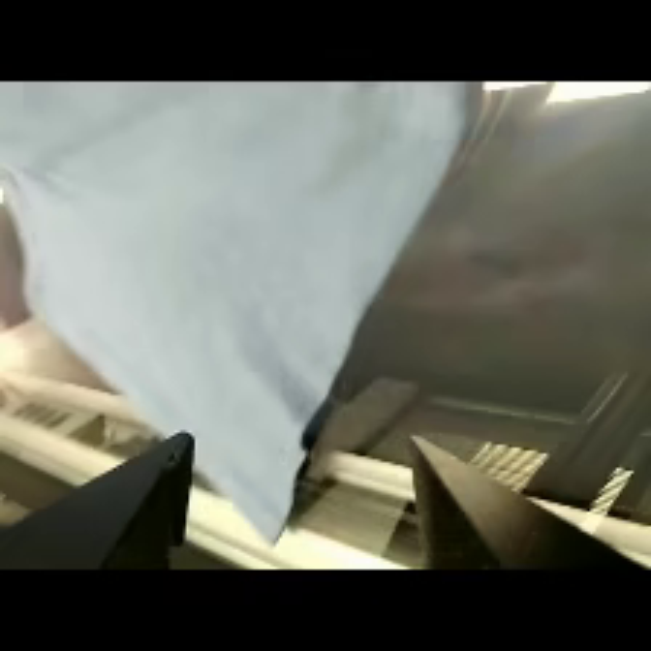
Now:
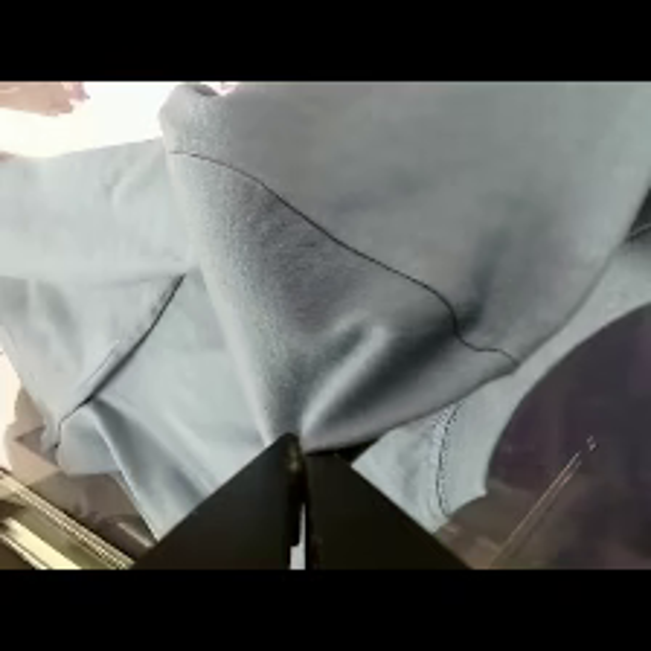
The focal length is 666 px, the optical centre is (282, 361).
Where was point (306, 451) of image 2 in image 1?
on the gripper
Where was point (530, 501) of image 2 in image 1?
out of view
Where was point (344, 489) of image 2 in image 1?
on the gripper
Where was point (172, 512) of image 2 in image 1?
[41, 240]
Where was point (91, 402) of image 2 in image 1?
out of view
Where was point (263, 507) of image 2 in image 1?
on the gripper
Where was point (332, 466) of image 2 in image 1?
on the gripper
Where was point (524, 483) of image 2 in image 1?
out of view
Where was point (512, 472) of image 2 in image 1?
out of view
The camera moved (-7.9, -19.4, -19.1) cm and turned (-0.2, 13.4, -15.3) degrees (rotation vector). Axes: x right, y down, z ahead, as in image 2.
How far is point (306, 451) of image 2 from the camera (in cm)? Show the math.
Match in image 1: it moves with the camera, so can't triangulate
Depth ≈ 14.7 cm
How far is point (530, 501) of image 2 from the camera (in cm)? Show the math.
Match in image 1: out of view, so can't triangulate
Depth ≈ 28.9 cm
